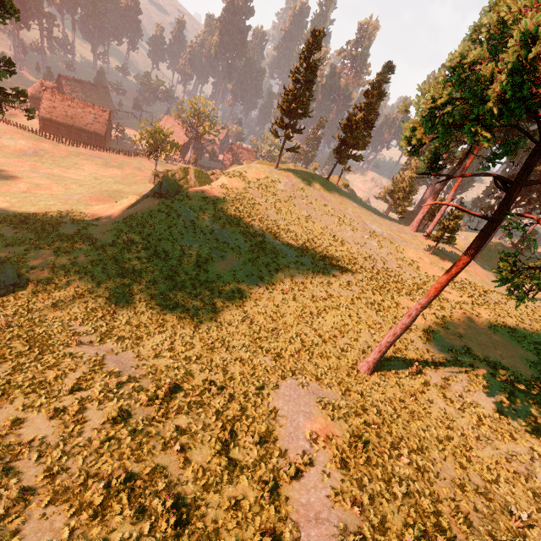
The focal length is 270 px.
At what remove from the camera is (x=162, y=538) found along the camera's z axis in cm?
718

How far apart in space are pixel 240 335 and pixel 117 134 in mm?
75437

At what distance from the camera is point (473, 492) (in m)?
10.3

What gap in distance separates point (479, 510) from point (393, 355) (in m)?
8.29

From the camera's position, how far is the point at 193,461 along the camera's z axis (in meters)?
9.58

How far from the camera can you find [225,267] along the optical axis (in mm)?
23656

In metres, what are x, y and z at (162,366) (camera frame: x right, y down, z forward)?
(-5.70, 5.08, 14.31)

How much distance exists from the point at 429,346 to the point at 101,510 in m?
19.0

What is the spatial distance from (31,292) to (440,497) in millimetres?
25135

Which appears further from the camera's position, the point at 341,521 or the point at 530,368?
the point at 530,368

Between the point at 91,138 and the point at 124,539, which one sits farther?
the point at 91,138

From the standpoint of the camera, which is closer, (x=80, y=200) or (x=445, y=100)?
(x=445, y=100)

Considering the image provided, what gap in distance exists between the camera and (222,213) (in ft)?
93.8

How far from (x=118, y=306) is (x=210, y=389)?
9981mm

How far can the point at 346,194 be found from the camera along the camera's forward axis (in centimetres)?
4409

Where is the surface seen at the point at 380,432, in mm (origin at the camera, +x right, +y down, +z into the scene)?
(4989, 7322, 12234)

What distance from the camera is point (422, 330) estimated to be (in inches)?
773

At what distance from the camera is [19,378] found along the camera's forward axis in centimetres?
1193

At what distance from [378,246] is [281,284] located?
1782cm

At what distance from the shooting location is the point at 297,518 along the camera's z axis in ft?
28.0

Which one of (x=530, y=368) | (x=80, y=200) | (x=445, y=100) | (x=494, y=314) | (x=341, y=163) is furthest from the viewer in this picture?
(x=341, y=163)

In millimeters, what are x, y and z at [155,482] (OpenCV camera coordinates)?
(-3632, 6666, 8516)

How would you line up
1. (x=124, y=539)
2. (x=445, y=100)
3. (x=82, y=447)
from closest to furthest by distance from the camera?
(x=124, y=539) → (x=445, y=100) → (x=82, y=447)
